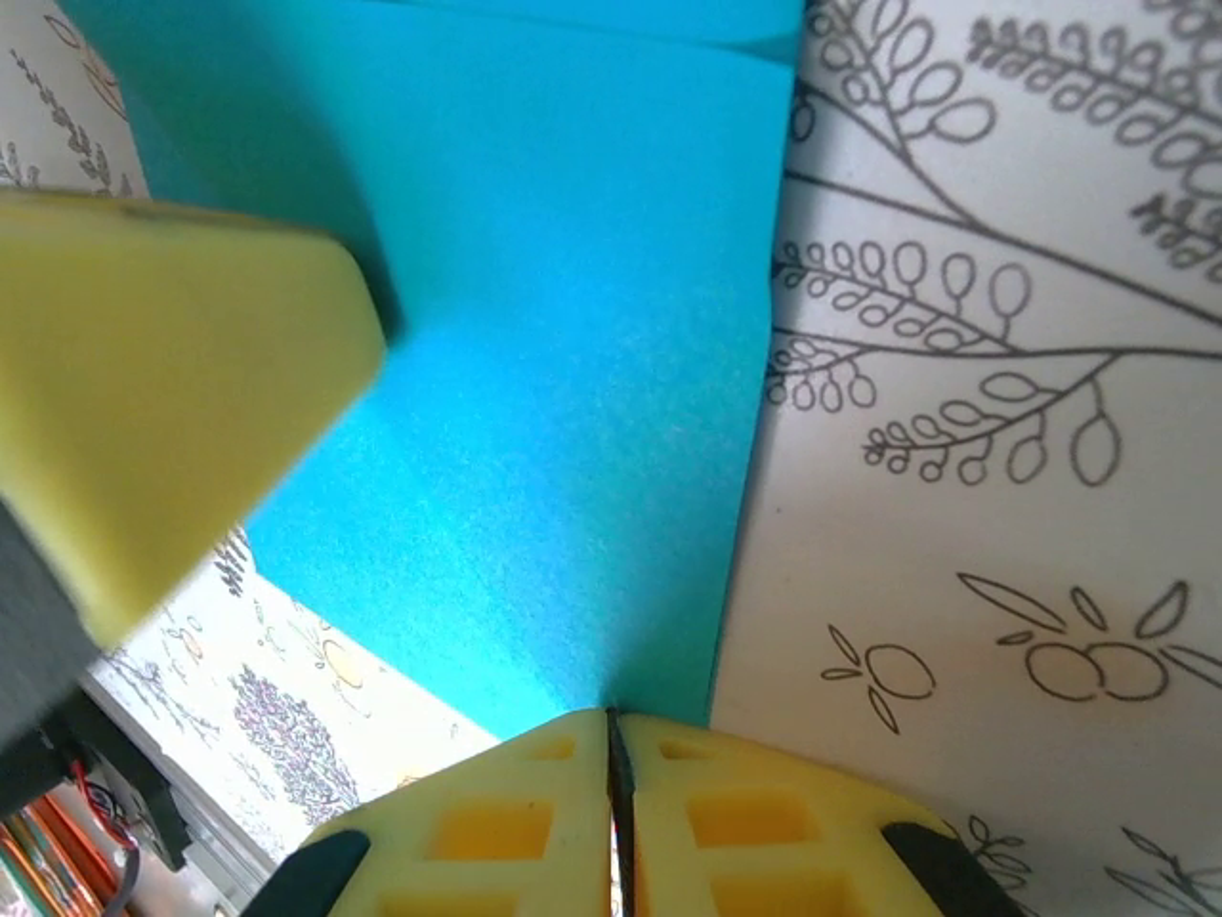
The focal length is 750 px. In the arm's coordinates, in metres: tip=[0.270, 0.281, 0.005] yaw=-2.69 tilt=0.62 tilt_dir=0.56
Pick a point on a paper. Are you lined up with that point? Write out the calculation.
Paper: at (554, 383)
Spot straight below the gripper: (626, 742)
Offset right in the image ~ -0.007 m
Offset up in the image ~ 0.048 m
Image right, in the arm's axes = (cos(yaw), sin(yaw)) = (cos(-2.69), sin(-2.69)) = (-0.900, -0.436)
Image up, in the arm's axes = (-sin(yaw), cos(yaw)) = (0.436, -0.900)
Move = offset right * image right + offset up * image up = -0.007 * (-0.900, -0.436) + 0.048 * (0.436, -0.900) = (0.027, -0.040) m
Goal = tip + move = (0.270, 0.281) + (0.027, -0.040) = (0.297, 0.241) m
Distance to move = sqrt(0.027**2 + (-0.040)**2) = 0.048 m
Lined up (within 0.02 m)? 0.048 >= 0.02, so no
